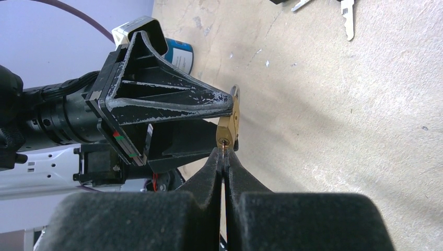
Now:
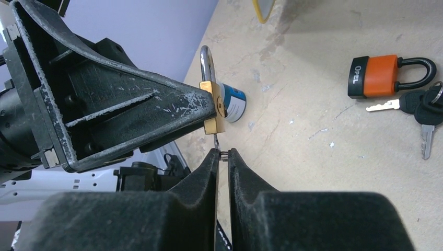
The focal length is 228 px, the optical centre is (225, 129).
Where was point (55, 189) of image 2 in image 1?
[11, 177]
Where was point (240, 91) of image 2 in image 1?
[185, 43]
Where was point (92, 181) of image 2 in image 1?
[49, 162]
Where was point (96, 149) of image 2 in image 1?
moved
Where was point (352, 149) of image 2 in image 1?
[285, 60]
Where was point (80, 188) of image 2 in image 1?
[37, 171]
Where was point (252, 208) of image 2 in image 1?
on the gripper
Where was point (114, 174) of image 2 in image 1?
[75, 152]
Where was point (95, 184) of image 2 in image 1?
[54, 165]
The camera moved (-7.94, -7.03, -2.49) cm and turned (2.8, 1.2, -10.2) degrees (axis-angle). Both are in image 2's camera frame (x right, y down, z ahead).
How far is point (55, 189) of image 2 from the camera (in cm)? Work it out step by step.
Match in image 1: (11, 177)
Lens distortion: small
Corrected for the turn = (11, 177) rotated by (-2.8, -1.2, 10.2) degrees = (-6, 149)
Disparity in x = -6 - 55 = -61 px
Pixels from centre = -6 - 225 = -231 px
Depth = (focal length × move right - pixels from centre × move ahead) / disparity = (228 × (-7.94) - (-231) × (-2.49)) / (-61) = (-1810.32 - 575.19) / (-61) = -2385.51 / (-61) = 39.1 cm
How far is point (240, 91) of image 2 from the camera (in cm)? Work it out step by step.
Match in image 1: (185, 43)
Lens distortion: small
Corrected for the turn = (185, 43) rotated by (-2.8, -1.2, 10.2) degrees = (196, 49)
Disparity in x = 196 - 240 = -44 px
Pixels from centre = 196 - 225 = -29 px
Depth = (focal length × move right - pixels from centre × move ahead) / disparity = (228 × (-7.94) - (-29) × (-2.49)) / (-44) = (-1810.32 - 72.21) / (-44) = -1882.53 / (-44) = 42.8 cm
